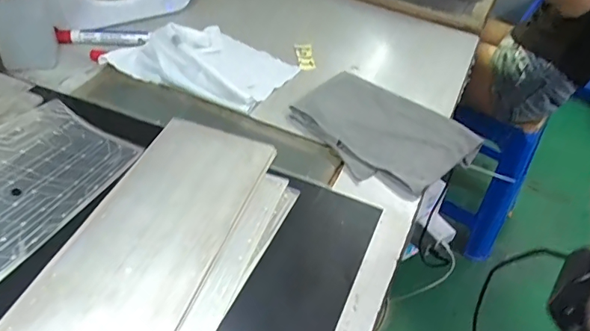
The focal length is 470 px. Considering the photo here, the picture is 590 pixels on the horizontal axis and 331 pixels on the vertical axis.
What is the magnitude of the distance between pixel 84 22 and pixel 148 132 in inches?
8.68

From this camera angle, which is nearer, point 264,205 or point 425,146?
point 264,205

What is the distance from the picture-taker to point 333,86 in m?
0.553

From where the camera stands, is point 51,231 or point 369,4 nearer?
point 51,231

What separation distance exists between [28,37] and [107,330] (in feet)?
1.199

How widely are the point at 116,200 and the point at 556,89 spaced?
113.0cm

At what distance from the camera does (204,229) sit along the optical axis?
39.5cm

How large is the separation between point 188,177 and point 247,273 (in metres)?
0.115

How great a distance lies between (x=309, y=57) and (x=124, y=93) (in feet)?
0.756

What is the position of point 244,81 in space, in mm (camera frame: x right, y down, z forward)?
(-60, -101, 568)

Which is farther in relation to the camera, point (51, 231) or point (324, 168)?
point (324, 168)

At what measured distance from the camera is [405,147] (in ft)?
1.636

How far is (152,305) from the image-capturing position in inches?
13.48

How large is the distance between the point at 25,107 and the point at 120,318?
247mm

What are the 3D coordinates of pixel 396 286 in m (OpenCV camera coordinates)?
(0.225, 0.267, 1.048)

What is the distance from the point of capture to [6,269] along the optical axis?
0.354 m

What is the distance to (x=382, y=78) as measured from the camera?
3.025 feet

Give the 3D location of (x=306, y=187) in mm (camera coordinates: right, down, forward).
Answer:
(11, 21, 441)

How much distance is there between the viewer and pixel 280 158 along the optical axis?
473 mm

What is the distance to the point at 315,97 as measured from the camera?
1.704 ft

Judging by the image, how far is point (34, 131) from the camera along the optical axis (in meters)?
0.445

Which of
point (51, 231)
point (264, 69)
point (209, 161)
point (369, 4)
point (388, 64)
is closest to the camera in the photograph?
point (51, 231)

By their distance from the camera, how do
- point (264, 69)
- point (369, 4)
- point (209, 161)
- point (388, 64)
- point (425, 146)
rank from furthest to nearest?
point (388, 64), point (369, 4), point (264, 69), point (425, 146), point (209, 161)
